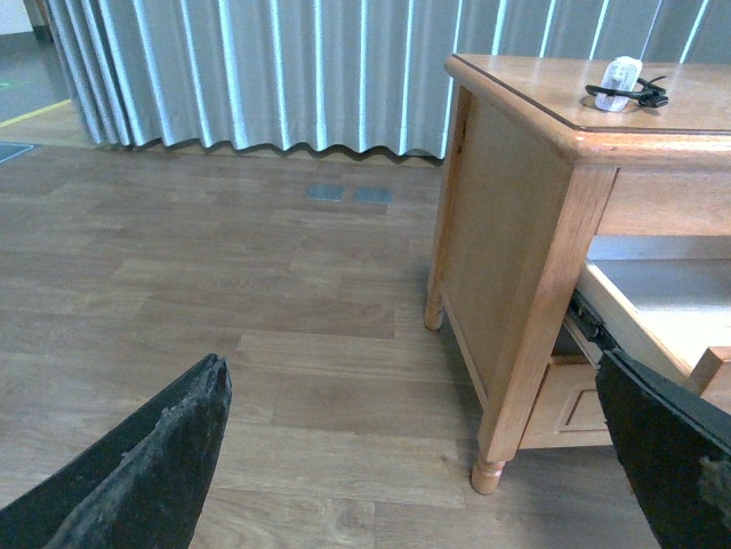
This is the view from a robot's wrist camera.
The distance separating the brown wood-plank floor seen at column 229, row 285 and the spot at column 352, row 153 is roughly 43.6 inches.
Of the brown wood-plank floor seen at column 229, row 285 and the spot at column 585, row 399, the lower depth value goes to the spot at column 585, row 399.
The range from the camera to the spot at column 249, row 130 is 76.1 inches.
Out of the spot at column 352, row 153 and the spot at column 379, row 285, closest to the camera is the spot at column 379, row 285.
